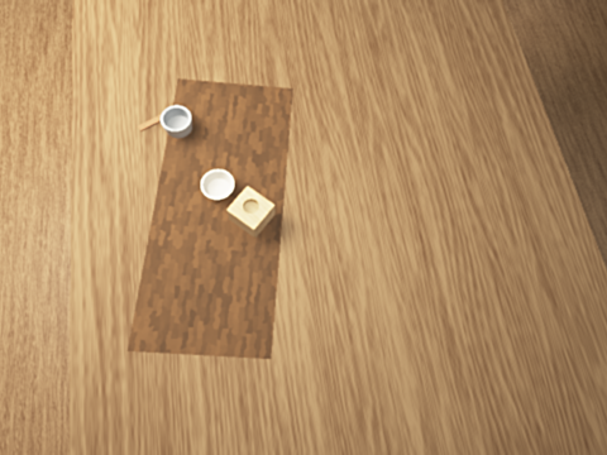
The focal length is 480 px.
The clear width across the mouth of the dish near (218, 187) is 65 mm.
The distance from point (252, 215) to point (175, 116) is 334 mm.
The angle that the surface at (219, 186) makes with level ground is 1°.
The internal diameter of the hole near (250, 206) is 35 mm.
